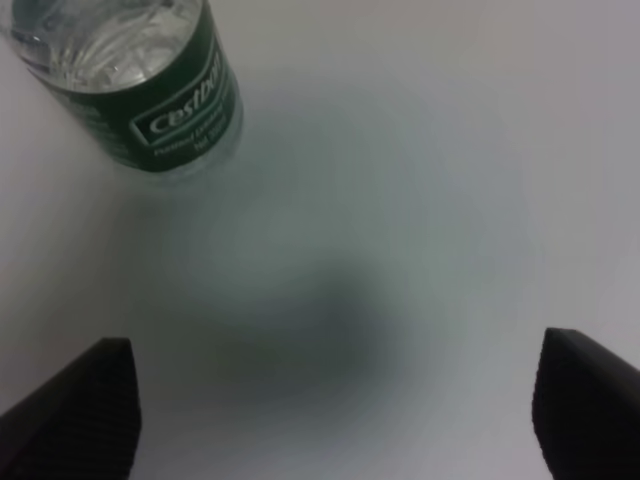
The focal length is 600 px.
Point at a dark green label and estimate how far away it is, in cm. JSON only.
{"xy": [158, 124], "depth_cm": 19.4}
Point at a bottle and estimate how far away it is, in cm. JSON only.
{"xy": [138, 69], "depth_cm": 17.1}
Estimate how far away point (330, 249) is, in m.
0.23
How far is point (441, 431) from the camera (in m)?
0.21
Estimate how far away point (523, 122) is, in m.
0.25
